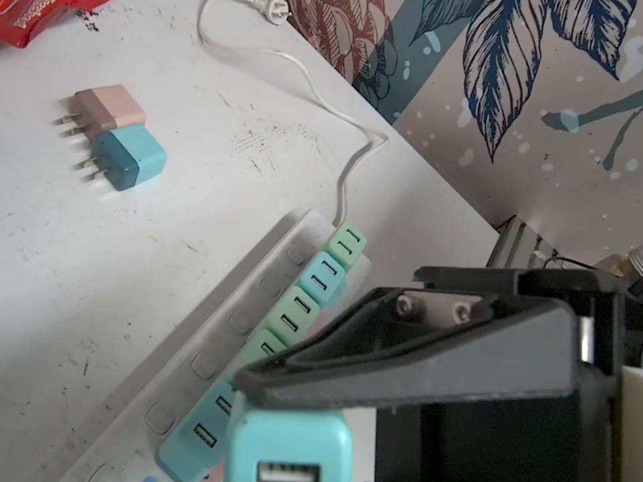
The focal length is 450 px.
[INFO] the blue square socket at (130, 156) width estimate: 4.9 centimetres
